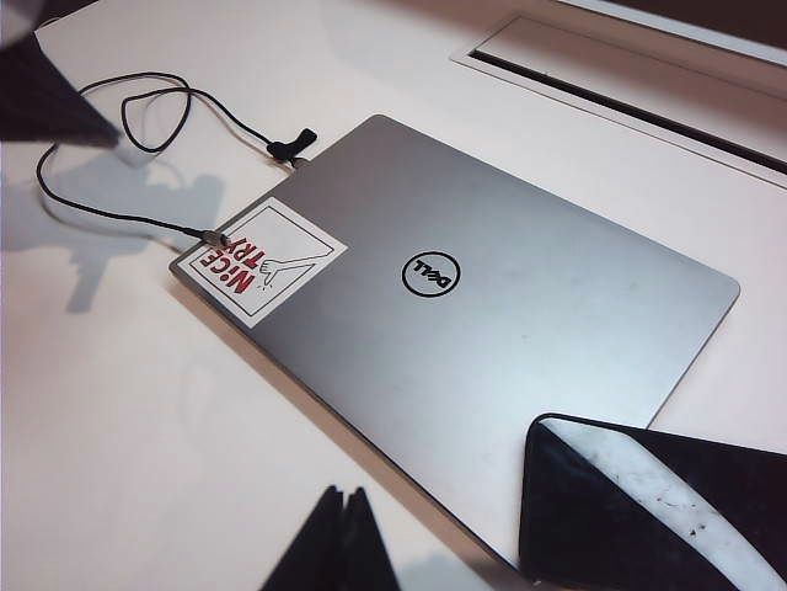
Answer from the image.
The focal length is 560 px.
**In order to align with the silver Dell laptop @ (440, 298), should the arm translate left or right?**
right

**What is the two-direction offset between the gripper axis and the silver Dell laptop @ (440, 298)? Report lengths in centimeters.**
3.0 centimeters to the right, then 11.4 centimeters down

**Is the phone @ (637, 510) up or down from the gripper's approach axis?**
down

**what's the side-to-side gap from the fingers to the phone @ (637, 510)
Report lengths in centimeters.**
12.1 centimeters to the right

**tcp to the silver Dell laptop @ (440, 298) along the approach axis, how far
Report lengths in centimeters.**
25.2 centimeters

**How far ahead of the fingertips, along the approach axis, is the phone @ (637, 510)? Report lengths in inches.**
4.6 inches

